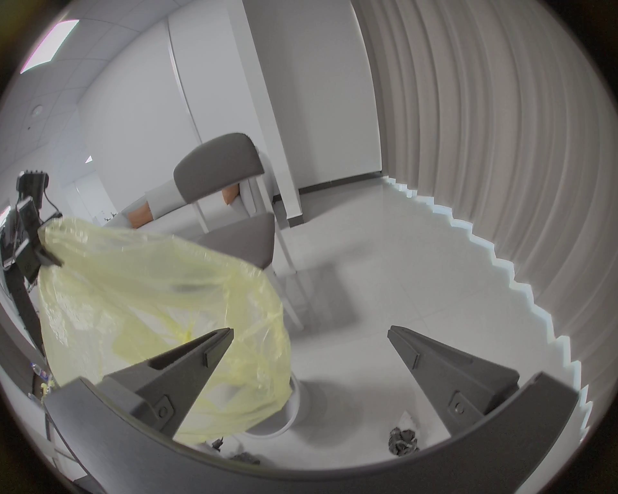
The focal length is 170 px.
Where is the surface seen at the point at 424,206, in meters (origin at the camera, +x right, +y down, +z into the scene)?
(1.005, -0.356, 1.249)

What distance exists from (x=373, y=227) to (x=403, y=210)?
382mm

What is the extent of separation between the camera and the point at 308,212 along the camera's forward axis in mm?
1586

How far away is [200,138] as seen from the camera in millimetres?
1457

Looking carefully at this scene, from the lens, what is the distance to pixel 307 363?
583mm

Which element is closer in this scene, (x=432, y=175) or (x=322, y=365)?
(x=322, y=365)

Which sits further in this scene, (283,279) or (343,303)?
(283,279)

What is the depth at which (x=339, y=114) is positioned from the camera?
4.884ft

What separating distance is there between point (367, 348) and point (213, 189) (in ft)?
2.950

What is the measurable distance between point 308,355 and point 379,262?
2.014ft

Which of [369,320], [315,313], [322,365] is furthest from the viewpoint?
[315,313]

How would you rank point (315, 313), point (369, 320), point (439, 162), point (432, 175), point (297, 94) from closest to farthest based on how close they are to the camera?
point (369, 320) < point (315, 313) < point (439, 162) < point (432, 175) < point (297, 94)

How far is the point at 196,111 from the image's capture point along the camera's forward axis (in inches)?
50.09

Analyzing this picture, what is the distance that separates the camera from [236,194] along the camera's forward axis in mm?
1188

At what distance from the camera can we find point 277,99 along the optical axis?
1.338 meters

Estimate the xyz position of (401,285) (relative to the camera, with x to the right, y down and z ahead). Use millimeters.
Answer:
(460, 187, 755)

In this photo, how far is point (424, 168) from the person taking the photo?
45.24 inches

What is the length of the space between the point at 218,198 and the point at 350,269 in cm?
121.1

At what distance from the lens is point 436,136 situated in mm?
918

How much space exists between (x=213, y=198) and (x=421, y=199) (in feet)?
6.299

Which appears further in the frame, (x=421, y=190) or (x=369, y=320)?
(x=421, y=190)

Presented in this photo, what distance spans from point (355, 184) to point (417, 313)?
66.74 inches

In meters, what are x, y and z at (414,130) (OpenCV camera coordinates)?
(0.893, -0.996, 1.081)
